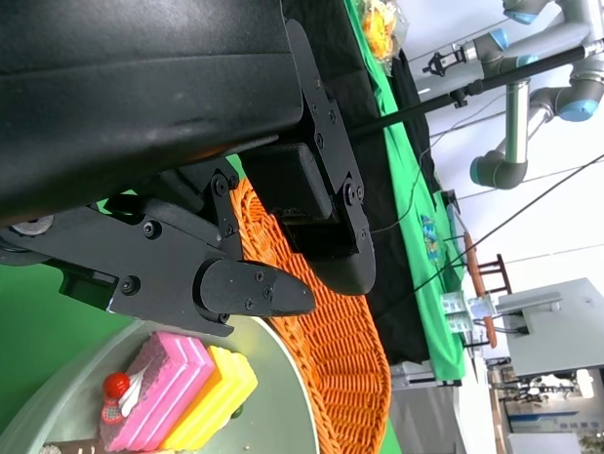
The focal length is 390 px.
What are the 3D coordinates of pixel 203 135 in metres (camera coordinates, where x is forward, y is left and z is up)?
(0.069, 0.018, 0.016)

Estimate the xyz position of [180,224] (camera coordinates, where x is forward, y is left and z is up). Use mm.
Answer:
(97, 31, 1)

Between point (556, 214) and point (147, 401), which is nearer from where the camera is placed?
point (147, 401)

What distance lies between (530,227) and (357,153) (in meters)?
1.300

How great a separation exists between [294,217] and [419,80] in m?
1.502

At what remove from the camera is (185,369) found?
22.0 centimetres

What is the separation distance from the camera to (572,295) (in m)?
1.325

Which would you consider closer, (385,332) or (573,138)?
(385,332)

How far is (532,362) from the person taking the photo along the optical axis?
3.793 ft

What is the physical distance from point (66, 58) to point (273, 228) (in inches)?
15.61

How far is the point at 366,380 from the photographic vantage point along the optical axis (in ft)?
1.472

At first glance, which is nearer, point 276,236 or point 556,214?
point 276,236

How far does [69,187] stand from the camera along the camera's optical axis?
5.6cm

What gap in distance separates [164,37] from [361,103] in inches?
32.61

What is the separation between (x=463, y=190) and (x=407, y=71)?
0.815 metres

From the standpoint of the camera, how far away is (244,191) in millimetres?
316

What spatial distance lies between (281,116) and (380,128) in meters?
0.778

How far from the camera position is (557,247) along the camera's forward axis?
1744mm

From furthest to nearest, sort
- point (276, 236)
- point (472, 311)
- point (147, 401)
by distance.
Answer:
point (472, 311)
point (276, 236)
point (147, 401)

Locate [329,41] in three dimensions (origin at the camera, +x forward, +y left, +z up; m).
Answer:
(0.821, -0.059, 0.398)

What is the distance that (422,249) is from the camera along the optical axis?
91.1 cm

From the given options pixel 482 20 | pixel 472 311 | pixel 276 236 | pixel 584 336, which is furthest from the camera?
pixel 482 20

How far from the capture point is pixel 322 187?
123 millimetres
